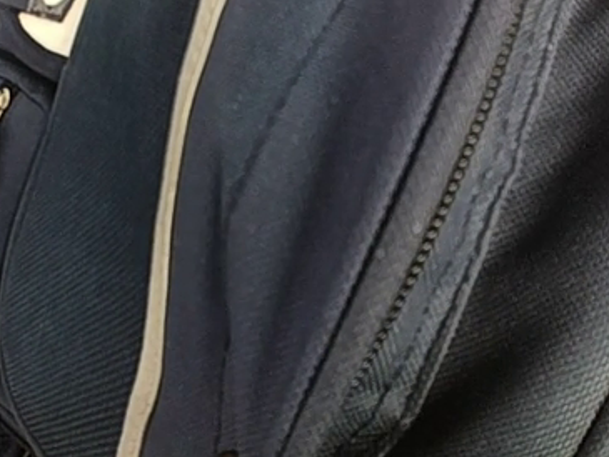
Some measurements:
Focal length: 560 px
Input: Tell me how far it is between the surface at column 501, row 220 and the surface at column 337, row 276.
Output: 3.8 centimeters.
Input: What's the z-distance of the surface at column 322, row 351 from the camera?
Output: 8.5 centimeters.
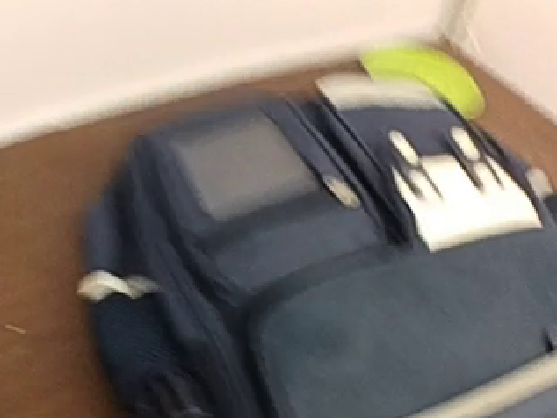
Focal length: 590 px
Input: Tell me how far it is between the surface at column 459, row 257 and the surface at column 141, row 338.
Output: 19.5 centimeters.
Input: What's the z-distance of the surface at column 422, row 185 from the camera?
Output: 39.0 centimeters.
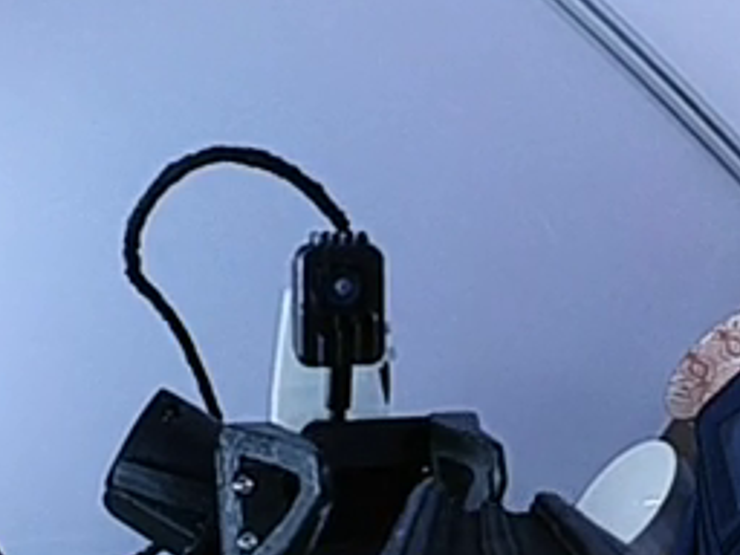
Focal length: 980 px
Input: Tell me how far it is between the surface at column 169, row 250 and the surface at column 322, row 264.
Output: 48.8 centimeters.
Input: What's the z-distance of the surface at column 579, row 82 from the camera?
Output: 98.8 centimeters.
